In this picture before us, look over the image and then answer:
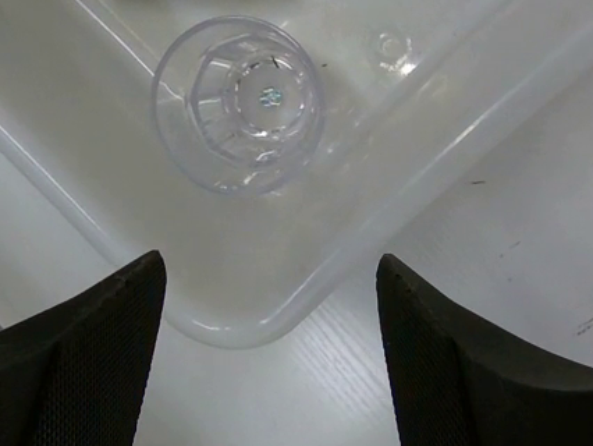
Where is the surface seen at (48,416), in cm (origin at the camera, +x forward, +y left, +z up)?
(8.0, 3.6, -2.8)

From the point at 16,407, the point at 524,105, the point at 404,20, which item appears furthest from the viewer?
the point at 404,20

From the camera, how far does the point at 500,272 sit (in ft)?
1.147

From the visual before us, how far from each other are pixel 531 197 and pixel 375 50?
130 millimetres

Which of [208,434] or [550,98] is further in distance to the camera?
[208,434]

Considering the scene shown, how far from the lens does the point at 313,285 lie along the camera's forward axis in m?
0.235

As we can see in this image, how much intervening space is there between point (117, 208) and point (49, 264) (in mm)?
181

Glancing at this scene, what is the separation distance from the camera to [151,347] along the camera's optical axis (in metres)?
0.139

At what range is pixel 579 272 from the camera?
34.2 cm

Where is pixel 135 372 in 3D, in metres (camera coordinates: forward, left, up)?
(0.123, 0.036, -0.033)

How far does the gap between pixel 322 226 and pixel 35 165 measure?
180mm

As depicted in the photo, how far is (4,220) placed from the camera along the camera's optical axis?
0.394 m

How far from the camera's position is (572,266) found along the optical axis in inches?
13.45

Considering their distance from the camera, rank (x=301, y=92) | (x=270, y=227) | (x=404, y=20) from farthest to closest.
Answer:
(x=270, y=227)
(x=301, y=92)
(x=404, y=20)

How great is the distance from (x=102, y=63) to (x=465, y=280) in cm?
27.4

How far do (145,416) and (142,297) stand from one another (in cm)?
33.7

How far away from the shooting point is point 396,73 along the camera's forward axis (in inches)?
12.55

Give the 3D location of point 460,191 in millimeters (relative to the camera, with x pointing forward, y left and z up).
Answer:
(338, -101, 20)

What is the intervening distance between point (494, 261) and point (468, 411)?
0.295m

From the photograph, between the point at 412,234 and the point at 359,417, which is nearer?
the point at 412,234

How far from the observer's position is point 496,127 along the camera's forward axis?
224mm

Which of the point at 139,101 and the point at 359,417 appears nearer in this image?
the point at 139,101

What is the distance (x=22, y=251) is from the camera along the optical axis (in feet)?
1.311
